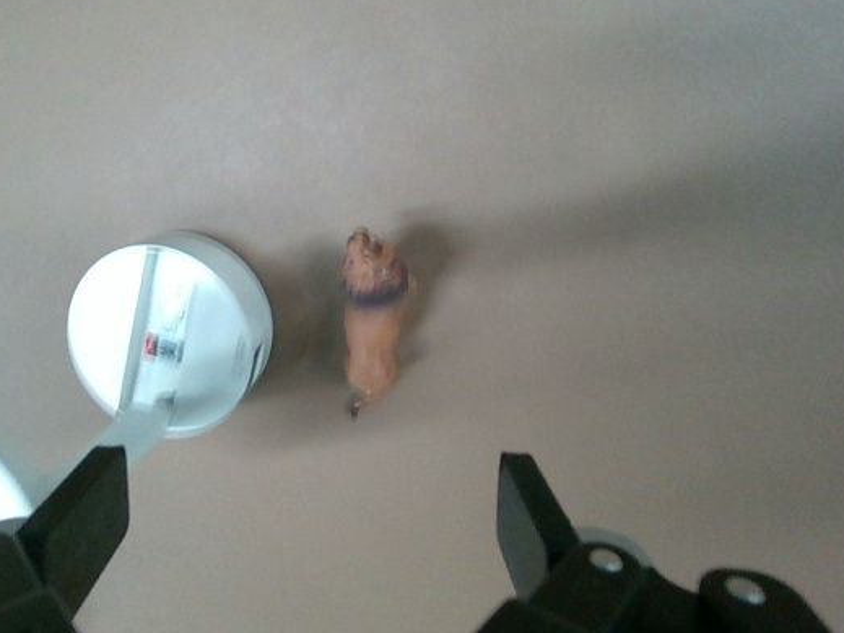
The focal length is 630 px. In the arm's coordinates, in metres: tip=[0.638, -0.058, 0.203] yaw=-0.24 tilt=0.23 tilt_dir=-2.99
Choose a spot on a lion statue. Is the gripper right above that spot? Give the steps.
Lion statue: at (373, 316)
Going straight down, the gripper lands at: (397, 321)
Offset right in the picture ≈ -0.010 m
Offset up in the picture ≈ 0.005 m
Picture right, in the arm's axes = (cos(yaw), sin(yaw)) = (cos(-0.24), sin(-0.24)) = (0.971, -0.238)
Picture up, in the arm's axes = (-sin(yaw), cos(yaw)) = (0.238, 0.971)
Move = offset right × picture right + offset up × picture up = -0.010 × (0.971, -0.238) + 0.005 × (0.238, 0.971) = (-0.009, 0.007) m
Target = tip + move = (0.638, -0.058) + (-0.009, 0.007) = (0.629, -0.051) m
Length of the move = √((-0.009)² + 0.007²) = 0.011 m
Lined up (within 0.02 m)? 0.011 < 0.02, so yes
